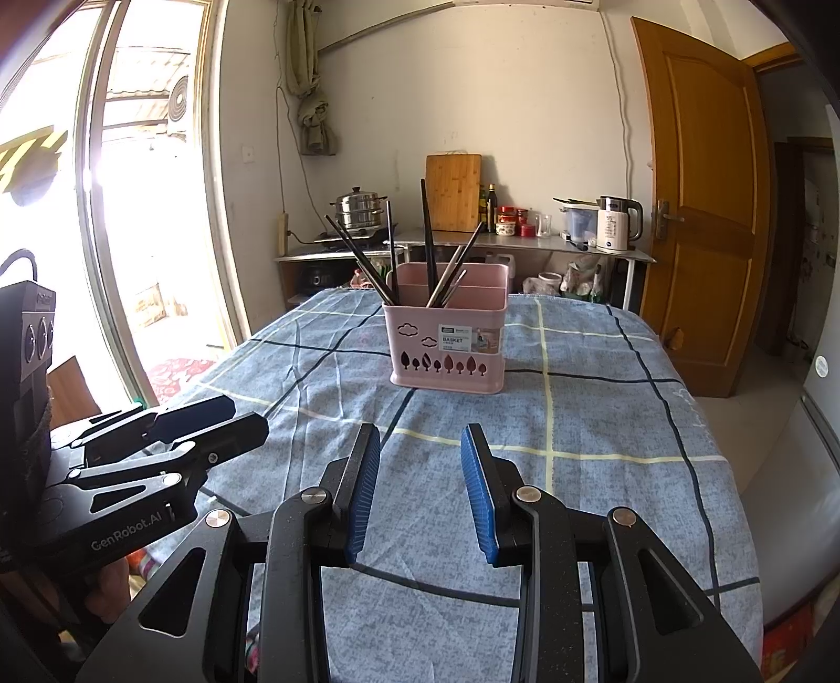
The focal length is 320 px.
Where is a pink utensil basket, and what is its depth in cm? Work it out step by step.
Position in the image: (450, 349)
Edge pixels: (386, 325), (502, 329)
Apparent span = √((502 - 386)² + (329 - 325)²) = 116 px
Real span ≈ 14.1 cm
Distance = focal length · real span / apparent span = 320 · 14.1 / 116 = 38.9 cm
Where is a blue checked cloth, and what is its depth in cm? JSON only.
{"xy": [596, 418], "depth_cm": 32.4}
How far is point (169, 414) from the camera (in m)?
0.144
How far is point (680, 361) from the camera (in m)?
1.294
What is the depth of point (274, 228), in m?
1.541
